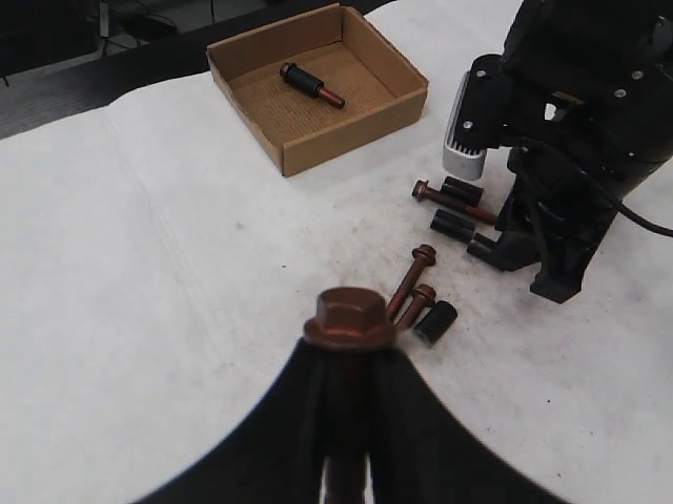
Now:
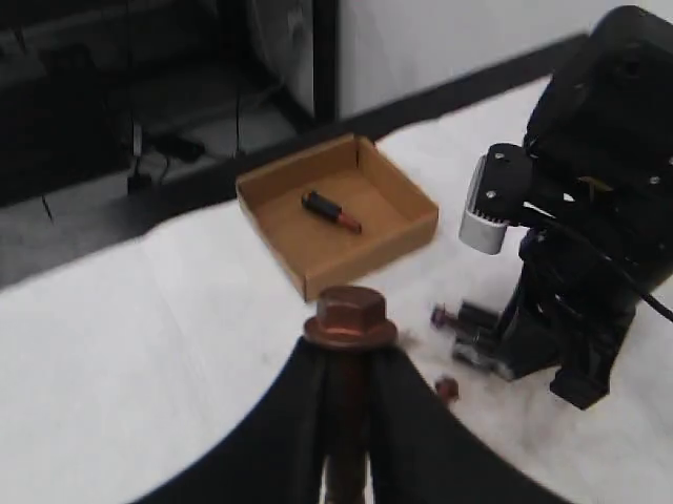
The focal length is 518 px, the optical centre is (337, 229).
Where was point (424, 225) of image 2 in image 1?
[411, 101]
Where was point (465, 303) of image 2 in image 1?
[448, 180]
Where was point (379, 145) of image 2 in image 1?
[366, 16]
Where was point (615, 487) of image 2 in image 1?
[584, 352]
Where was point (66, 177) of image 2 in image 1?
[29, 59]
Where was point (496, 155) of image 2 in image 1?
moved
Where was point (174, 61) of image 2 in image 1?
out of view
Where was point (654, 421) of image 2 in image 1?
[628, 294]
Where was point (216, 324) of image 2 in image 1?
[190, 198]
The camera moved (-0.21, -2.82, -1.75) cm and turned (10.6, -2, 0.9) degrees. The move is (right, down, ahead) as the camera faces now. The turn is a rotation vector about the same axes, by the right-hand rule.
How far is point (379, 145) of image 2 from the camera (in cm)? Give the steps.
Same point in image 1: (366, 16)
Lens distortion: small
Without the rotation = (366, 16) rotated by (-10.6, 2, -0.9) degrees = (380, 120)
Disparity in y = 120 - 145 = -25 px
Pixels from centre = 120 - 229 = -109 px
Depth = (focal length * move down - pixels from centre * move ahead) / disparity = (518 * (-2.82) - (-109) * (-1.75)) / (-25) = (-1460.76 - 190.75) / (-25) = -1651.51 / (-25) = 66.1 cm
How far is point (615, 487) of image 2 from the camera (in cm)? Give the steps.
Same point in image 1: (584, 352)
Lens distortion: small
Without the rotation = (584, 352) rotated by (-10.6, 2, -0.9) degrees = (626, 458)
Disparity in y = 458 - 487 = -29 px
Pixels from centre = 458 - 229 = 229 px
Depth = (focal length * move down - pixels from centre * move ahead) / disparity = (518 * (-2.82) - 229 * (-1.75)) / (-29) = (-1460.76 - (-400.75)) / (-29) = -1060.01 / (-29) = 36.6 cm
